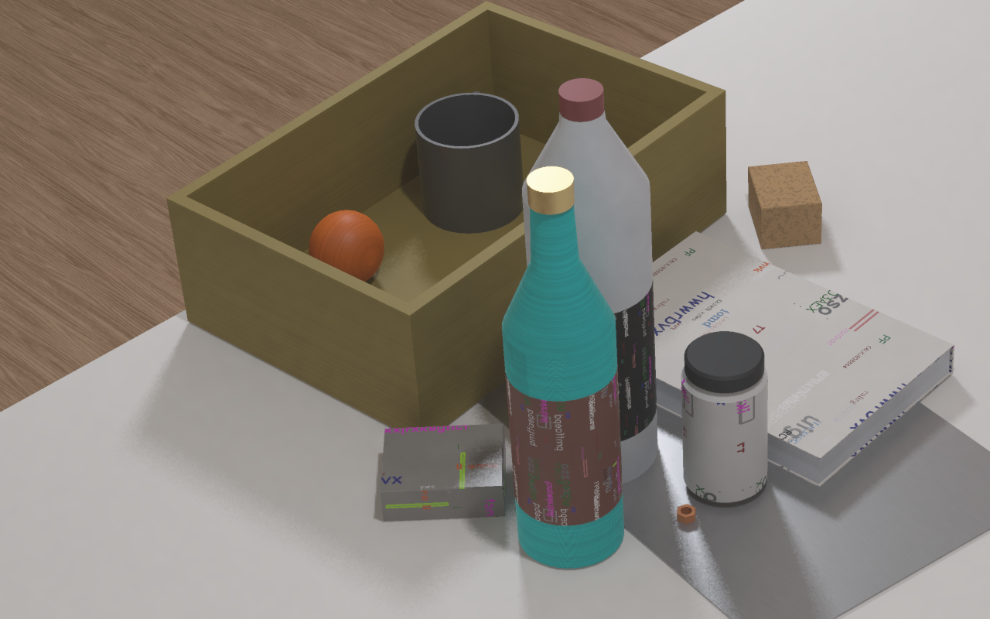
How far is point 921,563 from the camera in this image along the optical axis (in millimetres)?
1651

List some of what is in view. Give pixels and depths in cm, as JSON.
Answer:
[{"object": "mug", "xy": [469, 162], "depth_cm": 196.4}, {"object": "nut", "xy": [686, 511], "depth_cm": 170.7}]

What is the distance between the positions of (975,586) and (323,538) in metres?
0.46

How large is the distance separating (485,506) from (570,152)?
11.02 inches

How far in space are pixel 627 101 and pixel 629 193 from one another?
41.5cm

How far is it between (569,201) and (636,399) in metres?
0.23

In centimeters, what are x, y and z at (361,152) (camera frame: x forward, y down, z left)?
(201.2, -13.2, 11.3)

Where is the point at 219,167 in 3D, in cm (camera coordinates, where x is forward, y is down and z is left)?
(189.6, -11.3, 21.9)

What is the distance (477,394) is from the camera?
1823 mm

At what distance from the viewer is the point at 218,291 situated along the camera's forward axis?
1.88 m

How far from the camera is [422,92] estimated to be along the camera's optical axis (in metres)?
2.05

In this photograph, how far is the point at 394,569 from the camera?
168.3cm

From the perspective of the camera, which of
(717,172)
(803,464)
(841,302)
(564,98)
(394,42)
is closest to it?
(564,98)

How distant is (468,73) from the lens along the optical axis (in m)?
2.08

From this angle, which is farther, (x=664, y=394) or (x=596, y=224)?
(x=664, y=394)

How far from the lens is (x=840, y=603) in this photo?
162.5cm

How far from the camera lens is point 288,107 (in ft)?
11.28

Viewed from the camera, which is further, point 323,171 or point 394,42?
point 394,42
